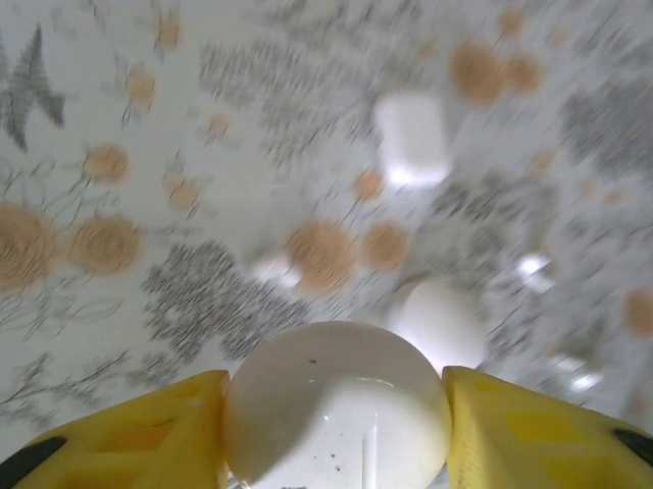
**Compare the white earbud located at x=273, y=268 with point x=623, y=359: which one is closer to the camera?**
The white earbud located at x=273, y=268.

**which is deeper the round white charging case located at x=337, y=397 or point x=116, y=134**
Point x=116, y=134.

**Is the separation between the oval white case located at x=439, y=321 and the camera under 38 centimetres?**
Yes.

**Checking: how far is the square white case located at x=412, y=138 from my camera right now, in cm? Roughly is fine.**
Around 23 centimetres.

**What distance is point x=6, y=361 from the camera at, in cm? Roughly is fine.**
Around 17 centimetres.

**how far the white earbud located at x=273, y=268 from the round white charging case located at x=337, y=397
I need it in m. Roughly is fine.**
Around 0.14 metres.

